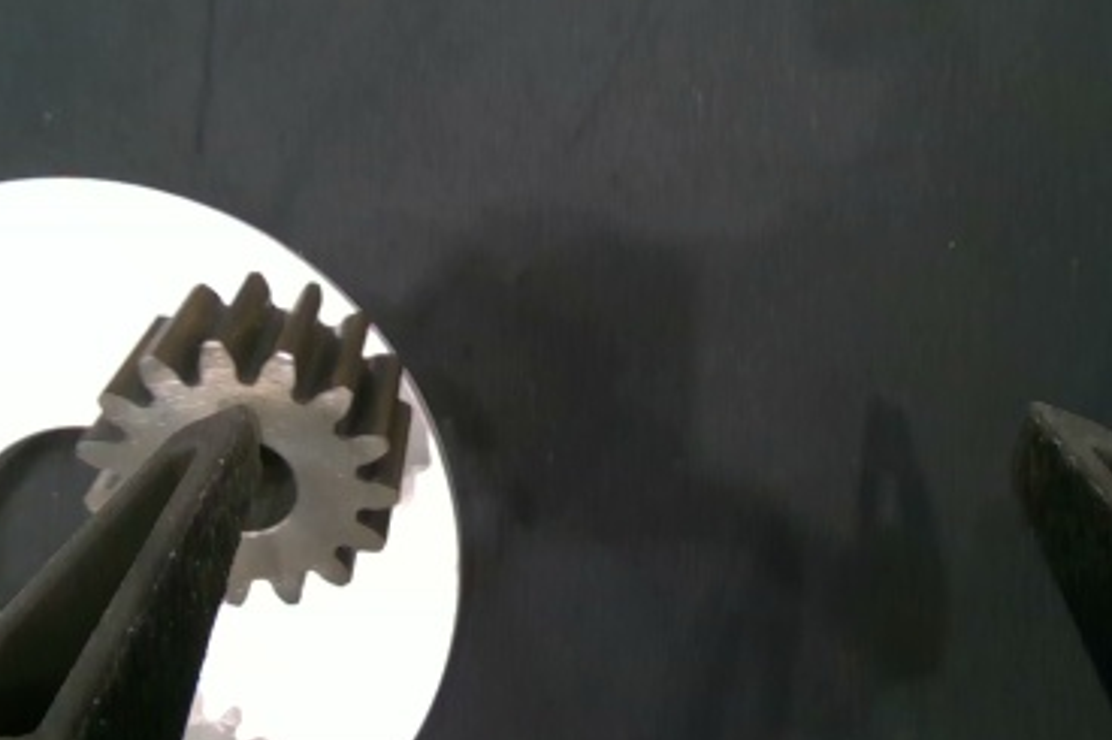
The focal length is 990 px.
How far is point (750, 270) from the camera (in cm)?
17.9
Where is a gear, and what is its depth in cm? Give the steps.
Pixel: (246, 354)
Opposite edges: (135, 351), (388, 521)
Size in the image = sqrt((388 - 135)^2 + (521 - 351)^2) = 305 px
Real size: about 4.0 cm
Distance from the camera = focal length * real size / size in the image = 990 * 4.0 / 305 = 13.0 cm
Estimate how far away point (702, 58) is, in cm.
17.4
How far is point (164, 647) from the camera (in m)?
0.095
